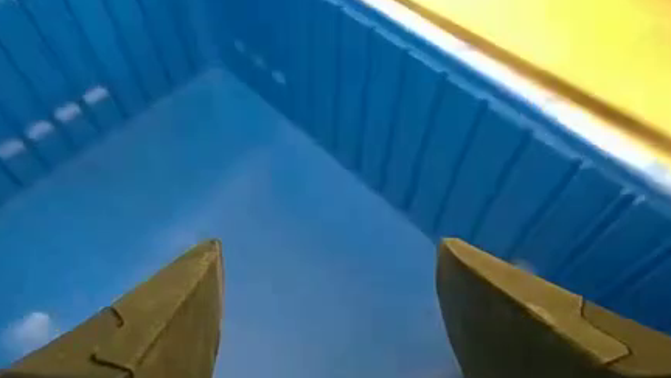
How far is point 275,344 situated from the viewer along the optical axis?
42.4 centimetres

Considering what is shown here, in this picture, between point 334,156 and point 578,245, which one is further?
point 334,156

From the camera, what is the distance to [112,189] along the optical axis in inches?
19.85

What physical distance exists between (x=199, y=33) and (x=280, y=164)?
0.173 meters

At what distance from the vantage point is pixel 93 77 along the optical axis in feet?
1.554

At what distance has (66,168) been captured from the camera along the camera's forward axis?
51.5 cm

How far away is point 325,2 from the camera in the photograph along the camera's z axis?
0.379 metres

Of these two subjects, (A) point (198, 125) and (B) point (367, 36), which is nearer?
(B) point (367, 36)

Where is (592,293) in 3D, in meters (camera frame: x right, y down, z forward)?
(0.168, 0.068, 0.348)

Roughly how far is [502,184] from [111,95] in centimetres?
38.5

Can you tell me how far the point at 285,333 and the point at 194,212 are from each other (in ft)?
0.493

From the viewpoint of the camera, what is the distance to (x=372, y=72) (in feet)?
1.265

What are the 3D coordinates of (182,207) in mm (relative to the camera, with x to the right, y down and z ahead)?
(-152, 18, 493)

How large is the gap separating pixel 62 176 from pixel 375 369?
36.8 centimetres

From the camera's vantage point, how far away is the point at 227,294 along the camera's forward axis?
0.447 meters

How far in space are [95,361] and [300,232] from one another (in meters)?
0.421

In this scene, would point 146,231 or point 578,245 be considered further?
point 146,231

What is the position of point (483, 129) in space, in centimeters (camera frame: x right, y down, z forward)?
(9.5, -3.8, 33.6)

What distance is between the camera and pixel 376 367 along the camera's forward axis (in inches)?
16.30

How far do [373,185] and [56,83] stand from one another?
0.312 meters

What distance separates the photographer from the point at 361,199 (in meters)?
0.495
